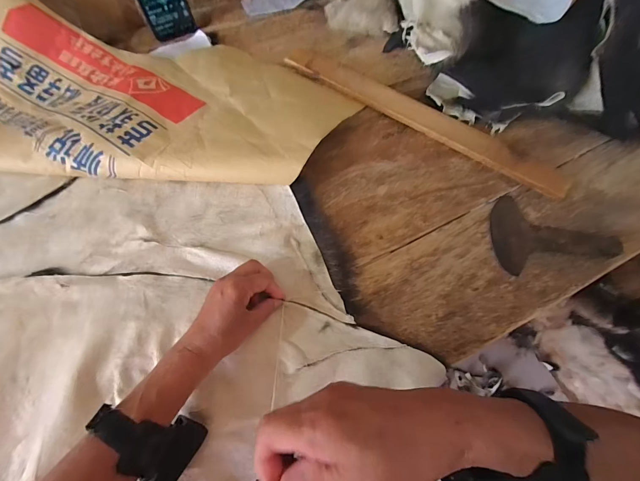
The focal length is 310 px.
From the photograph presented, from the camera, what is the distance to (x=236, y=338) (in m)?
0.329

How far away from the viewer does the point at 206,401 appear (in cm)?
33.1

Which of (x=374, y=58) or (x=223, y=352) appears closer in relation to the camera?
(x=223, y=352)

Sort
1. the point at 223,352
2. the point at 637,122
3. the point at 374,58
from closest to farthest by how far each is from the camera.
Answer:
1. the point at 223,352
2. the point at 637,122
3. the point at 374,58

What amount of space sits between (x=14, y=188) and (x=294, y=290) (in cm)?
41.5

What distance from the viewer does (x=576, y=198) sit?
0.443 metres

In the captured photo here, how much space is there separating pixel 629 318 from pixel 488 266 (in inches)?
29.71

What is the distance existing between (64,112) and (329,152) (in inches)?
15.49

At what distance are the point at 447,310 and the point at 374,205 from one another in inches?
6.56

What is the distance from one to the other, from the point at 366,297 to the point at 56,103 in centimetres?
56.8

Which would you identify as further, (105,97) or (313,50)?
(313,50)

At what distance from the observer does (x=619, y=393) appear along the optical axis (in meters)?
0.918

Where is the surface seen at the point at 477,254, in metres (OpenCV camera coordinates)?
(0.208, 0.018, 0.413)

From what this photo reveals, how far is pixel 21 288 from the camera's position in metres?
0.380

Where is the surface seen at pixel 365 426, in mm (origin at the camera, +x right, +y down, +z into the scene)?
(26, 106, 178)

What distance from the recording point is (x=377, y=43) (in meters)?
0.571

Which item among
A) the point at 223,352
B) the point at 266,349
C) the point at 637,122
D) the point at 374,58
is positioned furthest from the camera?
the point at 374,58

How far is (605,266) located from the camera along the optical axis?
39.7 cm

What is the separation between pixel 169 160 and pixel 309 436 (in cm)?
37.9

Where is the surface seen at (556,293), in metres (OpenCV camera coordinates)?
(0.296, 0.066, 0.389)

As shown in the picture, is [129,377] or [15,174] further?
[15,174]

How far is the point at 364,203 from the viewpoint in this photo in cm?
44.2

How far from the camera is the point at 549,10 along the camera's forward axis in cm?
45.4
